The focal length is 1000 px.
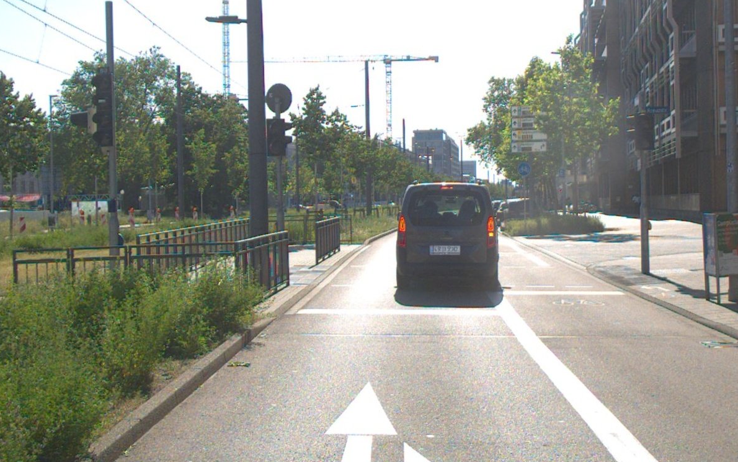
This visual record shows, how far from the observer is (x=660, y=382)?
850cm

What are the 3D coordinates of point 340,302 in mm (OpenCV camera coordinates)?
(-424, 1024, 15087)

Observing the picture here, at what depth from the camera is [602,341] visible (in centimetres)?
1114

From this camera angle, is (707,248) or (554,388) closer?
(554,388)

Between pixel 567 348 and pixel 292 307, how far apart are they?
516 centimetres

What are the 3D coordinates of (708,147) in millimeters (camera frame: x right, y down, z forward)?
(17793, -4171, 51517)

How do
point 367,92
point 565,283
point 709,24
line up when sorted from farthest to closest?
1. point 367,92
2. point 709,24
3. point 565,283

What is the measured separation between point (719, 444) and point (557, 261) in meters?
19.0

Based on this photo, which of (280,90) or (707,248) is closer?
(707,248)

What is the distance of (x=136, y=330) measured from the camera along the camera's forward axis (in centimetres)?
846

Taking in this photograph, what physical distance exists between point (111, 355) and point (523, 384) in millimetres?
3457

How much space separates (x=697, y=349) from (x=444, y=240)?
6.74 m

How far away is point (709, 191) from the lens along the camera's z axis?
51.7 m

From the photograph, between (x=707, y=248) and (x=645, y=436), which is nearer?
(x=645, y=436)

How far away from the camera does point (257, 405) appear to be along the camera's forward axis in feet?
25.4

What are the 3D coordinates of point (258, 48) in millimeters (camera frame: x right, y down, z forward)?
(-1939, -3068, 17670)

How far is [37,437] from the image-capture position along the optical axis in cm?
459

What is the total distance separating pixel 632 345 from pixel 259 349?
158 inches

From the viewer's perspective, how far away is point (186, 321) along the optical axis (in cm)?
1013

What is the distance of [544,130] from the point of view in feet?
149

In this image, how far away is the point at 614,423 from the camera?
704 cm

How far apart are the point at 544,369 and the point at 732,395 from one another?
1.86 m

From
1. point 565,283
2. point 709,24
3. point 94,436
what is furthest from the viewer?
point 709,24
